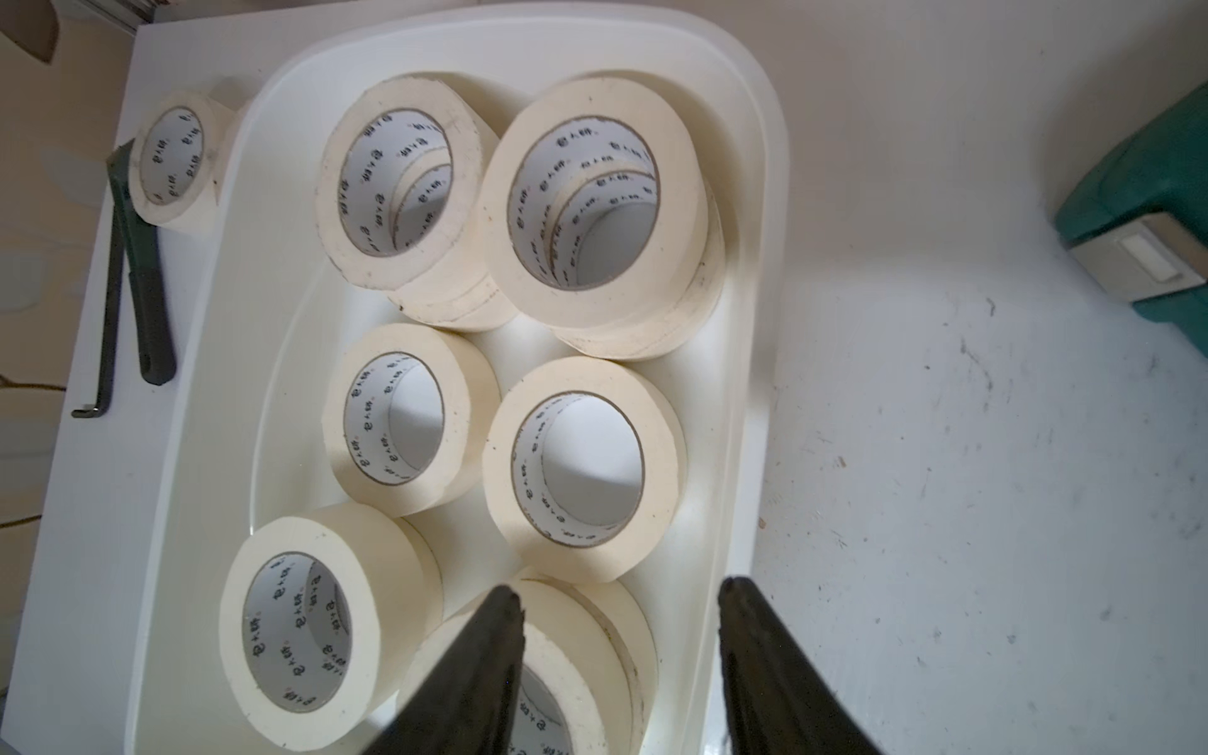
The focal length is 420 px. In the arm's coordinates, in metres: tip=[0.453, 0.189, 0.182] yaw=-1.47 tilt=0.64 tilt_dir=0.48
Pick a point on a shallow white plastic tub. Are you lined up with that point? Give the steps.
Shallow white plastic tub: pixel (283, 316)
Spot straight below the gripper: (691, 500)
Error right in the image ~ -0.270 m
Error up in the image ~ 0.110 m
Image right, in the arm's axes = (cos(yaw), sin(yaw)) = (cos(-1.47), sin(-1.47)) = (0.101, -0.995)
Image up, in the arm's axes = (-sin(yaw), cos(yaw)) = (0.995, 0.101)
Move = error right * image right + error up * image up = -0.270 * (0.101, -0.995) + 0.110 * (0.995, 0.101) = (0.082, 0.280) m
New position = tip + move = (0.453, 0.189) + (0.082, 0.280) = (0.535, 0.469) m
Length of the move = sqrt(0.082**2 + 0.280**2) = 0.292 m
Lined up (within 0.02 m)? 0.292 >= 0.02, so no
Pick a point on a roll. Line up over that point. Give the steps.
Roll: pixel (404, 420)
Spot straight below the gripper: (691, 500)
Error right in the image ~ -0.209 m
Error up in the image ~ 0.044 m
Image right, in the arm's axes = (cos(yaw), sin(yaw)) = (cos(-1.47), sin(-1.47)) = (0.101, -0.995)
Image up, in the arm's axes = (-sin(yaw), cos(yaw)) = (0.995, 0.101)
Move = error right * image right + error up * image up = -0.209 * (0.101, -0.995) + 0.044 * (0.995, 0.101) = (0.023, 0.212) m
New position = tip + move = (0.453, 0.189) + (0.023, 0.212) = (0.476, 0.401) m
Length of the move = sqrt(0.023**2 + 0.212**2) = 0.213 m
Lined up before moving (within 0.02 m)? 0.213 >= 0.02, so no
